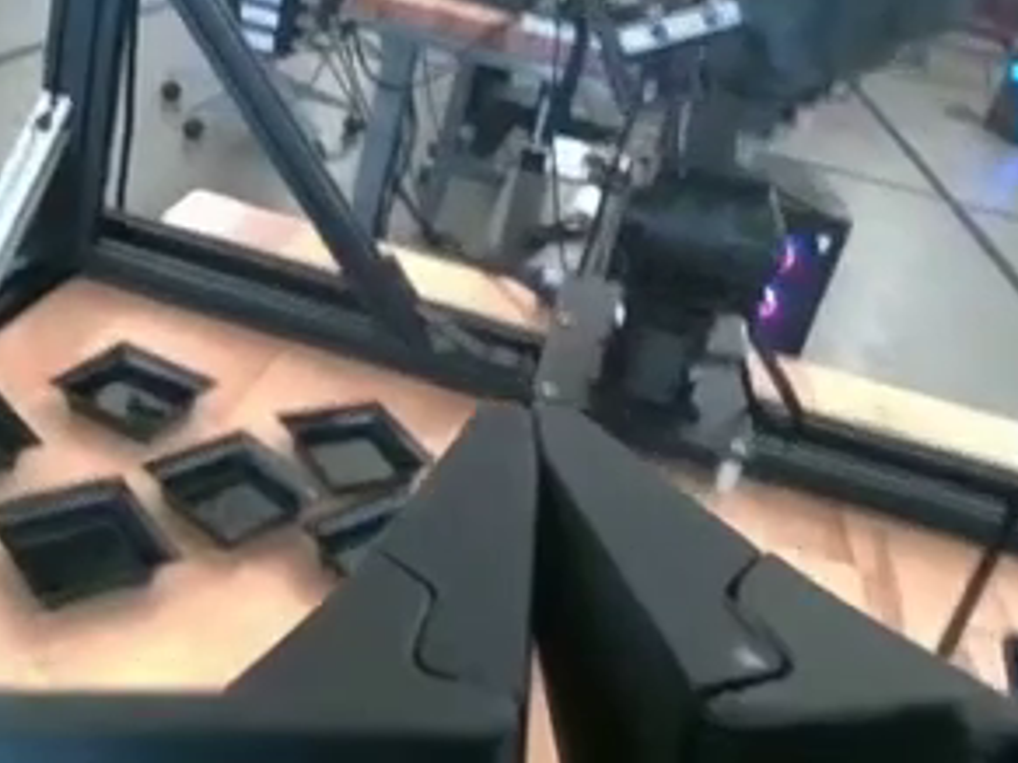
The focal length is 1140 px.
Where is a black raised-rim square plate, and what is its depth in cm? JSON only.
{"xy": [75, 530], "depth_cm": 45.5}
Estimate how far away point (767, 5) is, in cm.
48.2
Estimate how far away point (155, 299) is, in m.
0.67
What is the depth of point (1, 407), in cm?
51.6
